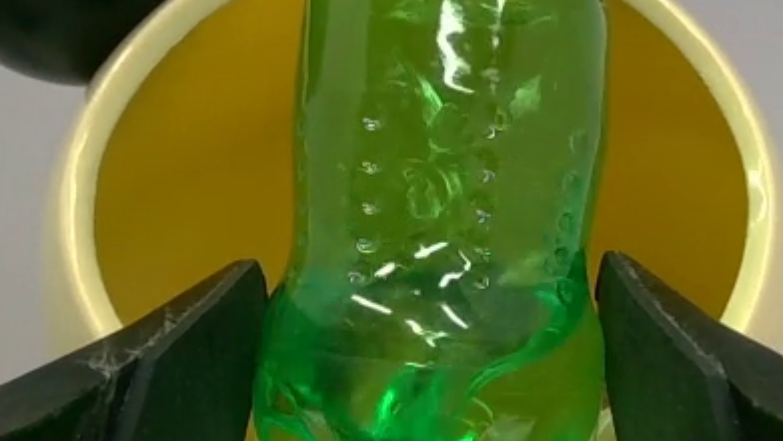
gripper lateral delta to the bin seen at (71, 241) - Left: 0.070 m.
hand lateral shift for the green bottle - Right: 0.003 m.
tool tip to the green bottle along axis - 0.014 m.
